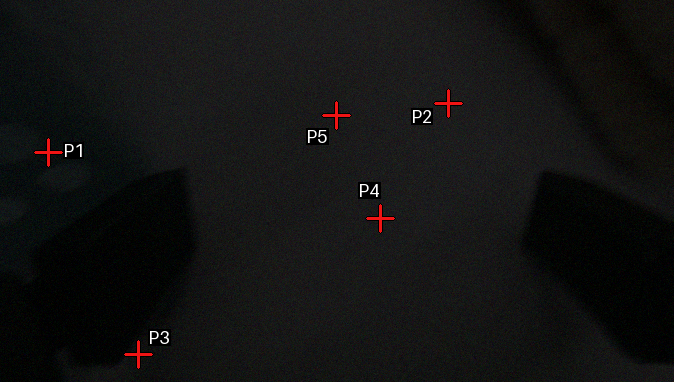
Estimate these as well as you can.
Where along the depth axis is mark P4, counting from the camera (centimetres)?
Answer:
10.0 centimetres
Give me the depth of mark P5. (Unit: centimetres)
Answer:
11.5 centimetres
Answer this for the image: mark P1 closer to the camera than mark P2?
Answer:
yes
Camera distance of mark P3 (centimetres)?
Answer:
8.5 centimetres
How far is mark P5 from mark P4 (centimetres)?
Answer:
3.8 centimetres
